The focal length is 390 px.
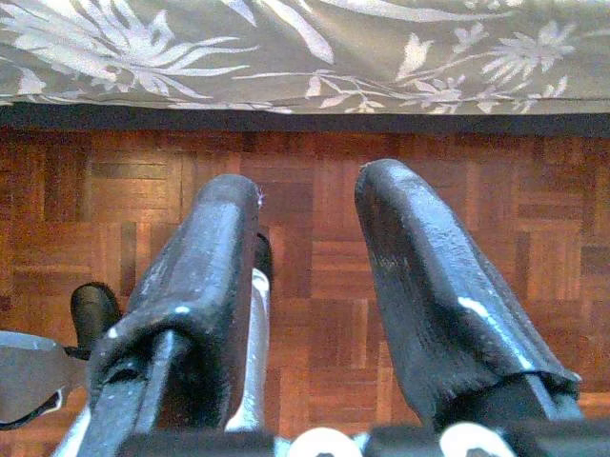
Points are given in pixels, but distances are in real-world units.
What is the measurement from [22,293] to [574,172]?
40.41 inches

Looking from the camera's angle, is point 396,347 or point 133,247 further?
point 133,247

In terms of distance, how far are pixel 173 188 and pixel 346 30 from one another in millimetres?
441

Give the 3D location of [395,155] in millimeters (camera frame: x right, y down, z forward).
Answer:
(168, -125, 695)

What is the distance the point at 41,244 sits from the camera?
2.201ft

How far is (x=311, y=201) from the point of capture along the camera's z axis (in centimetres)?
68.8

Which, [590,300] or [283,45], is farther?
[590,300]

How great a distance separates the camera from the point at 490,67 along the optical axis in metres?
0.394

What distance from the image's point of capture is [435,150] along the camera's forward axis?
698 mm

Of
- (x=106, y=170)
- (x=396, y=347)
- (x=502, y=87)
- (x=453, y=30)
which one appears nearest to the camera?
(x=396, y=347)

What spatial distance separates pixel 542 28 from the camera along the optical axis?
34.2 centimetres

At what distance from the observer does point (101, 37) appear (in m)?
0.349

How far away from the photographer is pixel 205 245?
0.207ft

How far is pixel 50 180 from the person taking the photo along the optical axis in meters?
0.664

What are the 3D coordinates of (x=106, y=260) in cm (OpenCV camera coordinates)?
(-34.4, 6.3, 67.5)

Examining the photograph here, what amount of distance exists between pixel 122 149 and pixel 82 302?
26.8 centimetres

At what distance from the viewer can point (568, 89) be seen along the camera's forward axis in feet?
1.434

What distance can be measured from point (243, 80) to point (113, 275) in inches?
17.57

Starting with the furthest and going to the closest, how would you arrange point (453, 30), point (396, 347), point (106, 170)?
point (106, 170)
point (453, 30)
point (396, 347)

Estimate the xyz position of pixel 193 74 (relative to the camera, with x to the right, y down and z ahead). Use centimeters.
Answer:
(-11.5, -15.8, 40.5)

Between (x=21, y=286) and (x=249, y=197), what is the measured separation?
2.514 ft

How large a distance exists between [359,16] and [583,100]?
32.2cm
